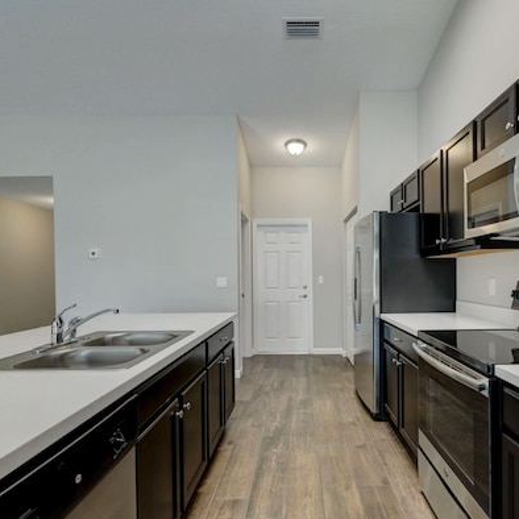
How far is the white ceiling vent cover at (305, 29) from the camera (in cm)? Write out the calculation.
Edge pixels: (282, 28), (322, 28)
Actual size ≈ 30.3 cm
Size in the image = 322 - 282 = 40 px
Focal length ≈ 370 px
Distance from the camera = focal length · actual size / size in the image = 370 · 30.3 / 40 = 280.3 cm
